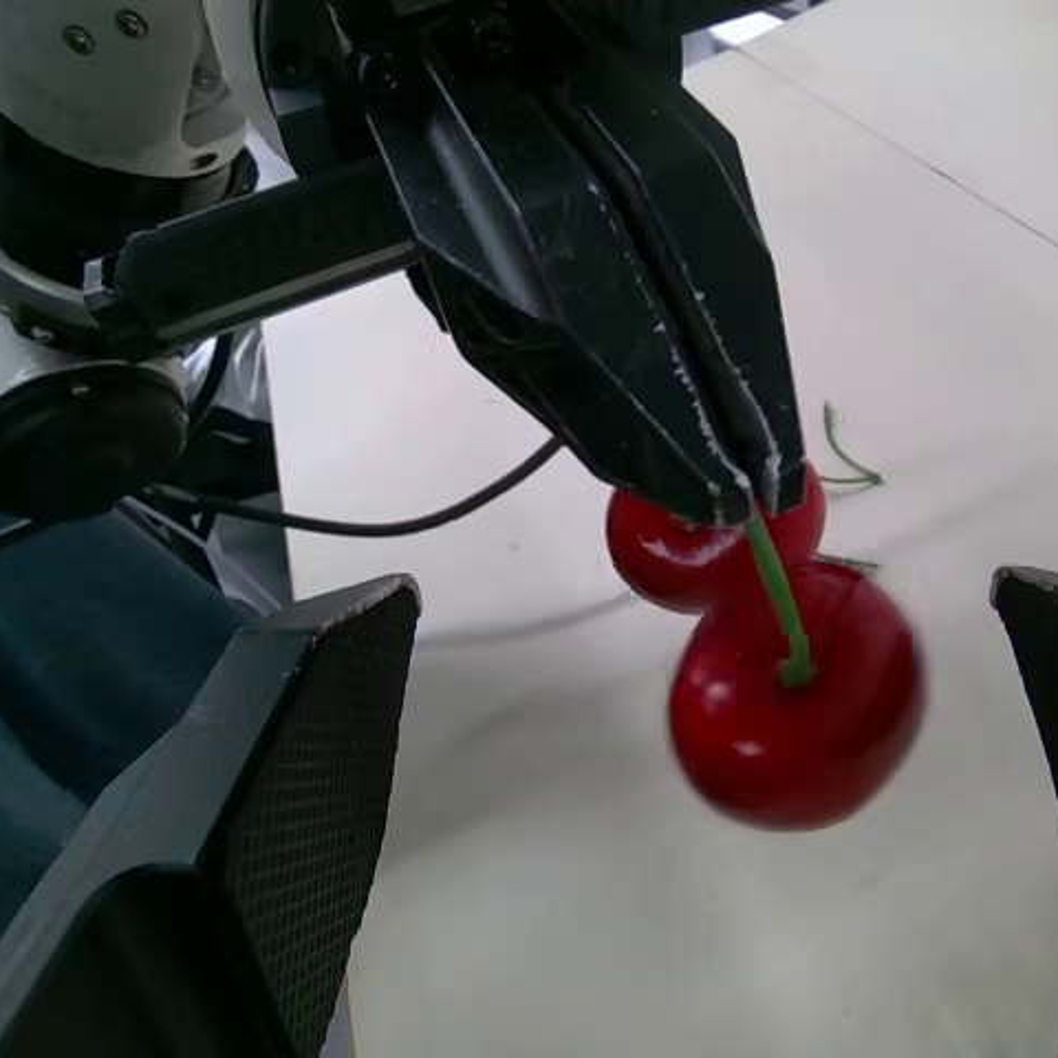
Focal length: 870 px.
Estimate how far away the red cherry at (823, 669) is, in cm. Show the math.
True size ≈ 3.2 cm
Opposite edges: (700, 793), (892, 601)
Size in the image = √((892 − 700)² + (793 − 601)²) = 272 px
Distance from the camera = focal length × true size / size in the image = 870 × 3.2 / 272 = 10.2 cm
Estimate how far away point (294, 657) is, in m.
0.069
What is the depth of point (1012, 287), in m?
0.385
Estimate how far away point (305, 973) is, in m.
0.068
